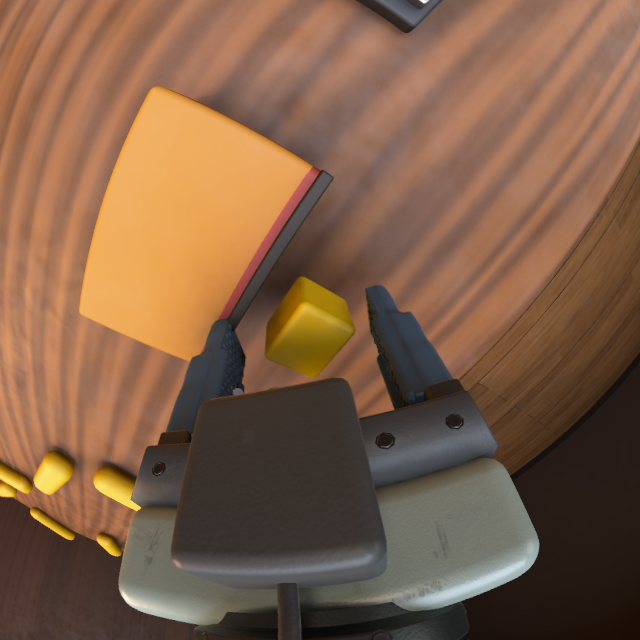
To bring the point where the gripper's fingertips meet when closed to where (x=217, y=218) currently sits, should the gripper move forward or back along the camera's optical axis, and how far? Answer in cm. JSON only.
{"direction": "back", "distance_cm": 3.7}

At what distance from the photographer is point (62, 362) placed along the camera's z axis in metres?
0.219

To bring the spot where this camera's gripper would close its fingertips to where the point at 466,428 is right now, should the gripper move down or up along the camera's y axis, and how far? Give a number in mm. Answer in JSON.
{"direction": "down", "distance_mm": 24}

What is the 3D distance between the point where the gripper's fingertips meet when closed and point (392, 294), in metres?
0.084

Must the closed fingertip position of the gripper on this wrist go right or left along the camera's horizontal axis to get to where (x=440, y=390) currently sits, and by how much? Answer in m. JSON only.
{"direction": "right", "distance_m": 0.046}

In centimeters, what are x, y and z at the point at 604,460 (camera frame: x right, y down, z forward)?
(268.9, 132.8, 165.8)

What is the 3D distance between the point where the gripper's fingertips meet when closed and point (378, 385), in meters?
0.132

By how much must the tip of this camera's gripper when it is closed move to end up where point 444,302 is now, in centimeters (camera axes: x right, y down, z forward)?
(10.7, -1.6, 6.0)

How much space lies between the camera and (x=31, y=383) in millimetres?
231

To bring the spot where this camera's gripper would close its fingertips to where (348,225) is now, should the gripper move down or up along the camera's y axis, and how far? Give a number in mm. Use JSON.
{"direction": "up", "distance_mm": 62}

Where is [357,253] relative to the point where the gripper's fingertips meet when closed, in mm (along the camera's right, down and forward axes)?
(34, -46, 33)

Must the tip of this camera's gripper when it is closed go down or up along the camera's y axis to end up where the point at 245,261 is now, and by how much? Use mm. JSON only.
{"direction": "up", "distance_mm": 30}

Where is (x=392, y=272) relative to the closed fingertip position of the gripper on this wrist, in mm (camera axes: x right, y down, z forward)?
(60, -35, 43)

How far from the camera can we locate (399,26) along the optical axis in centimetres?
10.7

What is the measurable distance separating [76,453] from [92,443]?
0.072 m

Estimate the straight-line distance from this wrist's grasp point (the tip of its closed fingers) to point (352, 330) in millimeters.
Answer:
35

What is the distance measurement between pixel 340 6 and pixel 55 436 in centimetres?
56.0

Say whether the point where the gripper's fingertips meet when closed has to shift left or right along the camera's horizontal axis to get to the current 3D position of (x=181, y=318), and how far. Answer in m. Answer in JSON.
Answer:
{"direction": "left", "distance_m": 0.064}

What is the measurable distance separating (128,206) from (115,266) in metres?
0.032

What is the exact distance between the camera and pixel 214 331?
14.0cm
